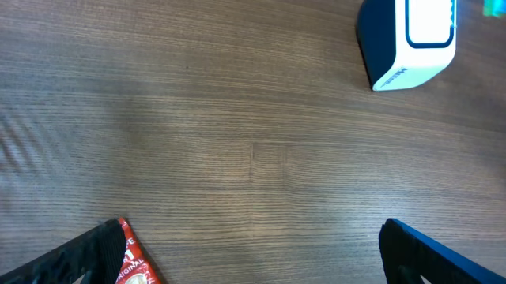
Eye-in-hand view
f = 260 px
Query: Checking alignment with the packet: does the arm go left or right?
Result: Left, I think.
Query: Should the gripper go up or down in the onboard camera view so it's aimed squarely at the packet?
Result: Shift down.
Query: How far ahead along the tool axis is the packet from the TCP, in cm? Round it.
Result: 7cm forward.
